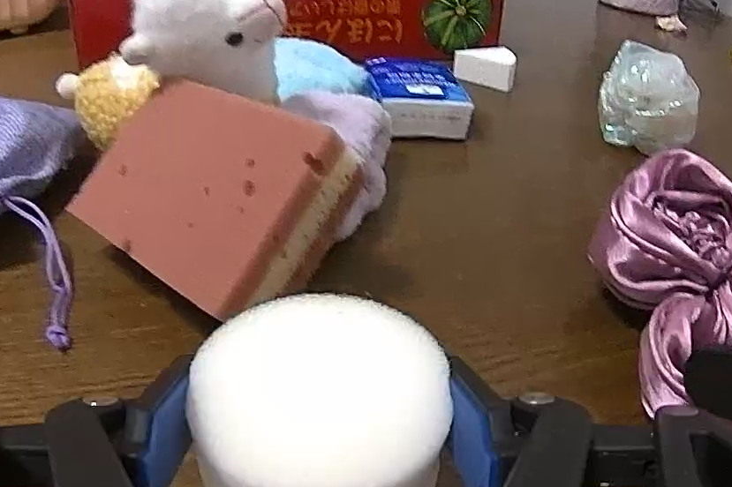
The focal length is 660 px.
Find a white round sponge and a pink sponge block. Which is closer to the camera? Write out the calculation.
White round sponge: pixel (319, 418), depth ≈ 11.9 cm
Pink sponge block: pixel (224, 206), depth ≈ 21.0 cm
Compare the depths: 11.9 < 21.0
Answer: white round sponge
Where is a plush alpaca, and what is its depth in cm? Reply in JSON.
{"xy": [211, 34], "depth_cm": 24.6}
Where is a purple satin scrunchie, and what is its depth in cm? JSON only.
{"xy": [714, 273], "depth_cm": 18.9}
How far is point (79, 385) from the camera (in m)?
0.199
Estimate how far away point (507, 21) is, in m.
0.629
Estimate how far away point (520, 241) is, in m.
0.278
